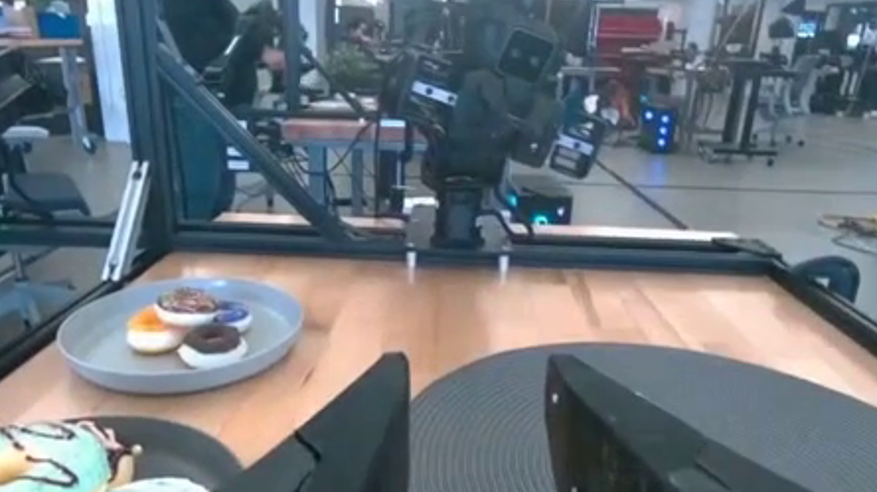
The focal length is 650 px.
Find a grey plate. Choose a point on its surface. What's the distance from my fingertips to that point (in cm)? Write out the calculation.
Where the fingertips would meet: at (471, 401), depth ≈ 10.9 cm
Grey plate: at (79, 338), depth ≈ 51.1 cm
Ahead = object depth − fingertip depth = 51.1 − 10.9 = 40.2 cm
Right of the fingertips ≈ -27.2 cm
Down from the fingertips ≈ 1.9 cm
Total distance = √(ahead² + right² + down²) = √(40.2² + (-27.2)² + 1.9²) = 48.6 cm
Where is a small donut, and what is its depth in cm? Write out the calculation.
Pixel: (184, 305)
Opposite edges: (157, 307), (216, 307)
Size in pixels = 216 − 157 = 59 px
Physical size ≈ 4.5 cm
Distance from the camera = focal length × physical size / size in pixels = 650 × 4.5 / 59 = 49.6 cm
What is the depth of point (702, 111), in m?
4.132
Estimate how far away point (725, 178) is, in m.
3.962
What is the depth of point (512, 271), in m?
0.733
